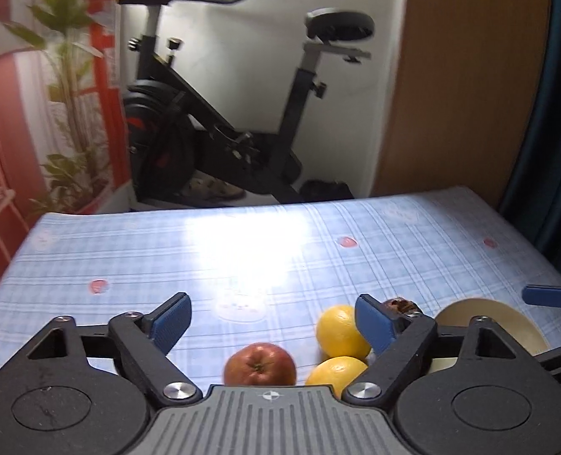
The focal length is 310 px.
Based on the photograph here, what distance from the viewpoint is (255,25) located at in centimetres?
108.8

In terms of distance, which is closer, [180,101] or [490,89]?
[490,89]

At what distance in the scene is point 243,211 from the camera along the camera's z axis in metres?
0.518

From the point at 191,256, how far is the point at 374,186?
18.71 inches

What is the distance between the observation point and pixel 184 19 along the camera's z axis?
1103 mm

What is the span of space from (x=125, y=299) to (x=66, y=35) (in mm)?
827

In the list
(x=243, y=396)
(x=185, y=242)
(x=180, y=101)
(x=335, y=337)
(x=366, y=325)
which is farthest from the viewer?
(x=180, y=101)

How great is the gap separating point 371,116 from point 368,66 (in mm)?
218

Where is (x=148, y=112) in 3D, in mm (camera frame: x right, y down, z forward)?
(-497, -435, 1065)

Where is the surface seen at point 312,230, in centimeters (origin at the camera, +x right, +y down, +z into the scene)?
(5.0, 0.5, 48.5)

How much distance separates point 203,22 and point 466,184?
1.172 metres

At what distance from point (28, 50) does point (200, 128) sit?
27.43 inches

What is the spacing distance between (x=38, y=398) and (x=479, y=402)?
0.095m

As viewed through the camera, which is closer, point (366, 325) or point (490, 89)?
point (366, 325)

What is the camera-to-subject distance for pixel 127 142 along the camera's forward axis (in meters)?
1.149

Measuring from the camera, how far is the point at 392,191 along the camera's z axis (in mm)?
708

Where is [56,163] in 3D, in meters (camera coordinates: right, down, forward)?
(-0.669, -0.190, 0.761)

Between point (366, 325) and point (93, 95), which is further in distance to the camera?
point (93, 95)

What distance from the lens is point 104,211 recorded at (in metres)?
1.018

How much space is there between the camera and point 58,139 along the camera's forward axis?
0.748m

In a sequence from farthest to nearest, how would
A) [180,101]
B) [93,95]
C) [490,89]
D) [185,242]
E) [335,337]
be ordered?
[180,101]
[93,95]
[490,89]
[185,242]
[335,337]

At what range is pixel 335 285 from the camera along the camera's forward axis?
1.299 feet

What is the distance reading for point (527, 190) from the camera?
0.581 meters
